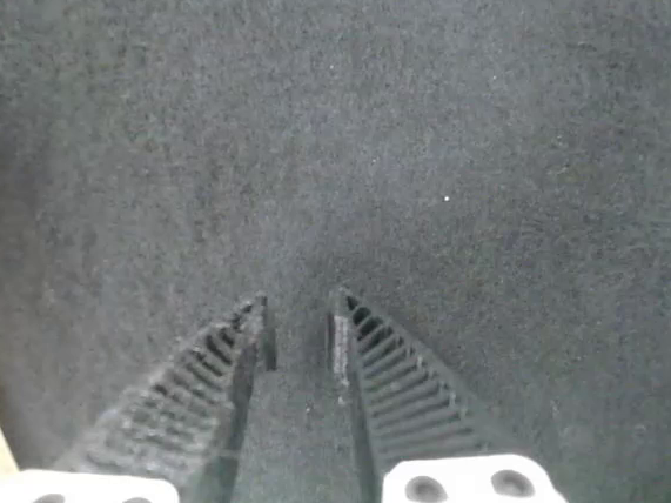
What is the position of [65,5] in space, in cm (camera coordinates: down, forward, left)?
(-6.4, 13.9, 7.0)

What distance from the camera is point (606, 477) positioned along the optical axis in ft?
0.469

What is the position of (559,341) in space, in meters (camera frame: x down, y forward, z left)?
(0.024, 0.142, -0.060)

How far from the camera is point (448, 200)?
0.141m

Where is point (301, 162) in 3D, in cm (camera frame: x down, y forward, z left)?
(-2.3, 14.0, 0.9)

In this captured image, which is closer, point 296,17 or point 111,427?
point 111,427

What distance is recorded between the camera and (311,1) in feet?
0.457

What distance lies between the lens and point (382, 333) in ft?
0.383

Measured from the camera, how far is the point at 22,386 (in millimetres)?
140

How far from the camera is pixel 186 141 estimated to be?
0.458 feet

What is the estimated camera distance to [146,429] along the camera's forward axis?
0.274ft

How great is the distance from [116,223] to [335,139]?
62 mm

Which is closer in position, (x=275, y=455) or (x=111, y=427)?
(x=111, y=427)

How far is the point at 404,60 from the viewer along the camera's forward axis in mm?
140

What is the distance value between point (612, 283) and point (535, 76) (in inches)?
2.32

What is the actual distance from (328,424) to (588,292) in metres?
0.078

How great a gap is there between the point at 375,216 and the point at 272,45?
5.3 centimetres

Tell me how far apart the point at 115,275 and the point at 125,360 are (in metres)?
0.022

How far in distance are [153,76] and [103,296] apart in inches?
2.32

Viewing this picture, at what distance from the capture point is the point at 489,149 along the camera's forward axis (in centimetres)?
14.1

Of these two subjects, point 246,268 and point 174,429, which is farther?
point 246,268
